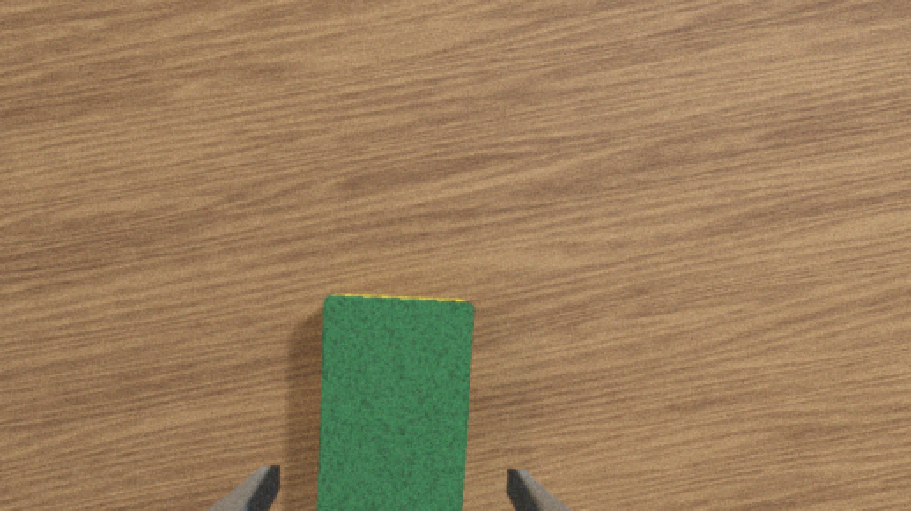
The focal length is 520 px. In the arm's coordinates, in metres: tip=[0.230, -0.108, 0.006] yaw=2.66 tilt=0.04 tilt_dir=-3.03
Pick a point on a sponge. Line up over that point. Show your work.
Sponge: at (393, 409)
Going straight down, the gripper lands at: (390, 415)
Error right in the picture ≈ 0.001 m
Error up in the picture ≈ 0.002 m
Picture right, in the arm's axes = (cos(yaw), sin(yaw)) = (cos(2.66), sin(2.66)) = (-0.886, 0.463)
Picture up, in the arm's axes = (-sin(yaw), cos(yaw)) = (-0.463, -0.886)
Move = error right * picture right + error up * picture up = 0.001 * (-0.886, 0.463) + 0.002 * (-0.463, -0.886) = (-0.002, -0.001) m
Target = tip + move = (0.230, -0.108) + (-0.002, -0.001) = (0.228, -0.109) m
Distance to move = sqrt((-0.002)^2 + (-0.001)^2) = 0.002 m
Already lined up (within 0.02 m)? 0.002 < 0.02, so yes
